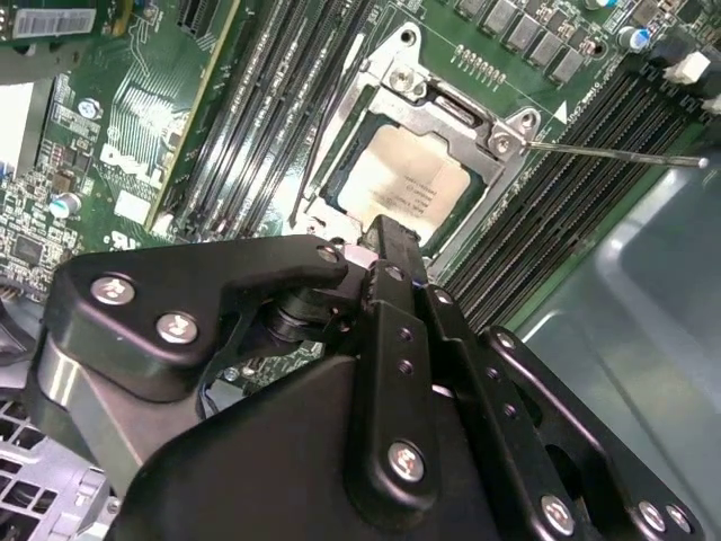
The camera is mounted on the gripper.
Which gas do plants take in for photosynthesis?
Carbon dioxide

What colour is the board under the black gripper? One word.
Green

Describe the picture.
A black robotic hand or gripper reaches over a green circuit board with a processor in a metal socket frame and rows of memory slots.

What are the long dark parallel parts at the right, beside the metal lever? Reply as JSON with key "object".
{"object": "memory slots"}

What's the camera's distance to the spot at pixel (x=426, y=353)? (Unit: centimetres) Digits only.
9.1

